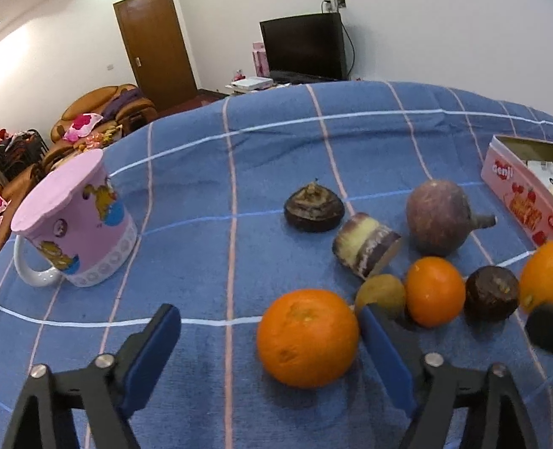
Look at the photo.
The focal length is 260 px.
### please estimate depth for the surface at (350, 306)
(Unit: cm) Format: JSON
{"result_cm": 13.7}

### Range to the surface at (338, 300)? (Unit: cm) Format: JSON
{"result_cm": 10.8}

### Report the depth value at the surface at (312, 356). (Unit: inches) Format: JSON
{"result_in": 3.6}

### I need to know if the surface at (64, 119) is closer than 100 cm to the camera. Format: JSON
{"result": false}

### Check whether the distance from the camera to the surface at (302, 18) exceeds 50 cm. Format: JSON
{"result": true}

